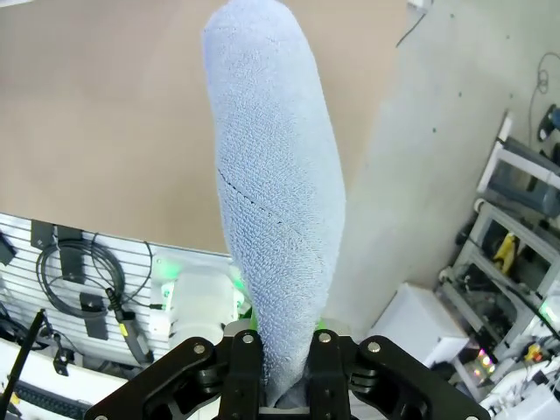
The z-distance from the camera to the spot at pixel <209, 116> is 15.8 in.
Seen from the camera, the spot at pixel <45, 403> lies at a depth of 28.0 in.
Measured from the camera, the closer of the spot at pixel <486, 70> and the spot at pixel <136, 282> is the spot at pixel <136, 282>.
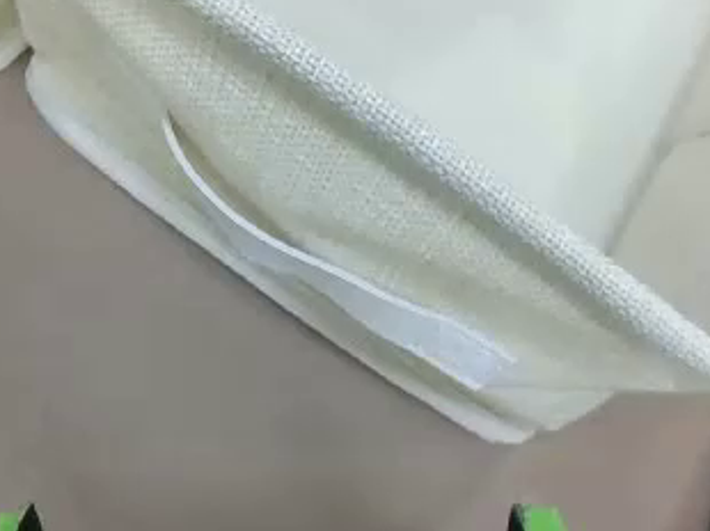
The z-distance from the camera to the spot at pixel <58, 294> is 10.2 in.
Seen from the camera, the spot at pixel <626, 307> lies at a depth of 5.9 in.
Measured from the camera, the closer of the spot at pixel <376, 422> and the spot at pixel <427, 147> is the spot at pixel <427, 147>.
